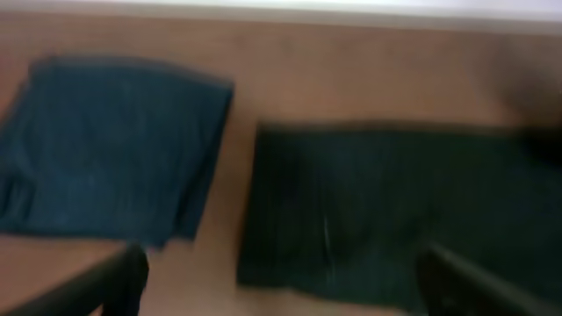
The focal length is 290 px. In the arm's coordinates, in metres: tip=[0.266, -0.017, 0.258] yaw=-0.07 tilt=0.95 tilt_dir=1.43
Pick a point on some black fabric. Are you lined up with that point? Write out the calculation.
Black fabric: pixel (367, 191)
Going straight down, the gripper lands at: (259, 295)
Error right in the image ≈ 0.144 m
Error up in the image ≈ 0.131 m
Image right, in the arm's axes = (cos(yaw), sin(yaw)) = (cos(-0.07), sin(-0.07)) = (0.998, -0.070)
Image up, in the arm's axes = (-sin(yaw), cos(yaw)) = (0.070, 0.998)
Move = error right · image right + error up · image up = 0.144 · (0.998, -0.070) + 0.131 · (0.070, 0.998) = (0.153, 0.121) m
Goal = tip + move = (0.266, -0.017) + (0.153, 0.121) = (0.419, 0.104) m
Distance to move = √(0.153² + 0.121²) = 0.195 m
Lined up (within 0.02 m)? 0.195 ≥ 0.02, so no
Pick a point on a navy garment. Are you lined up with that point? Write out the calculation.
Navy garment: pixel (111, 132)
Going straight down, the gripper lands at: (259, 295)
Error right in the image ≈ -0.195 m
Error up in the image ≈ 0.182 m
Image right, in the arm's axes = (cos(yaw), sin(yaw)) = (cos(-0.07), sin(-0.07)) = (0.998, -0.070)
Image up, in the arm's axes = (-sin(yaw), cos(yaw)) = (0.070, 0.998)
Move = error right · image right + error up · image up = -0.195 · (0.998, -0.070) + 0.182 · (0.070, 0.998) = (-0.182, 0.195) m
Goal = tip + move = (0.266, -0.017) + (-0.182, 0.195) = (0.084, 0.178) m
Distance to move = √((-0.182)² + 0.195²) = 0.267 m
Lined up (within 0.02 m)? 0.267 ≥ 0.02, so no
